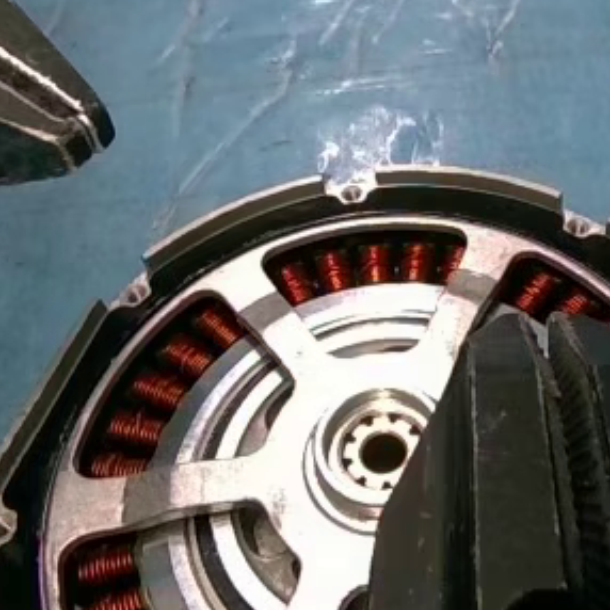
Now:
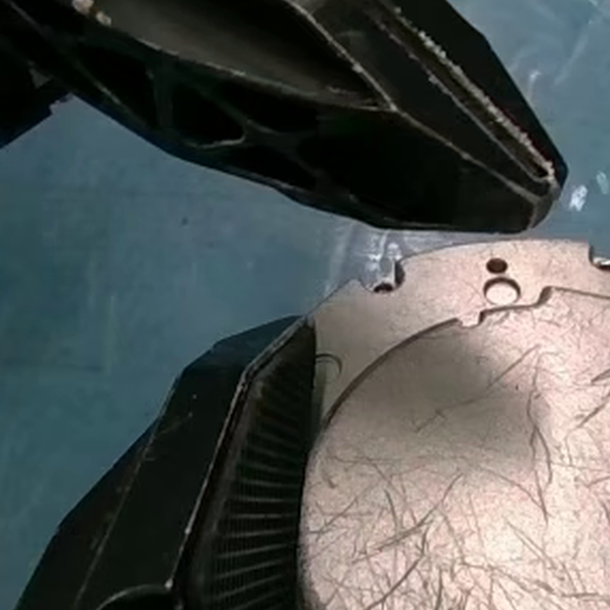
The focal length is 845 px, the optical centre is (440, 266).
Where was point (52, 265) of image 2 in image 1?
out of view
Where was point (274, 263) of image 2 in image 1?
[88, 271]
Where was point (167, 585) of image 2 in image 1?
on the gripper
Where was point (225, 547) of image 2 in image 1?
on the gripper
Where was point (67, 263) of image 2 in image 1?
out of view
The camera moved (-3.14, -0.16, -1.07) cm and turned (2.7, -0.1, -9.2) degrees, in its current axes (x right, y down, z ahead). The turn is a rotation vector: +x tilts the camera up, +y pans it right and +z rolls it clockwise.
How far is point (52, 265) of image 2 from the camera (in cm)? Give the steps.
In image 1: out of view, so can't triangulate
Depth by eye ≈ 16.0 cm
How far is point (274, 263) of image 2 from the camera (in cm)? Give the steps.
In image 1: (88, 271)
Lens distortion: small
With the camera's turn undone = (88, 271) rotated by (-2.7, 0.1, 9.2) degrees = (90, 254)
Disparity in x = 90 − 274 = -184 px
Pixels from centre = 90 − 440 = -350 px
Depth = (focal length × move right − pixels from centre × move ahead) ÷ disparity = (845 × (-3.14) − (-350) × (-1.07)) ÷ (-184) = (-2653.3 − 374.5) ÷ (-184) = -3027.8 ÷ (-184) = 16.5 cm
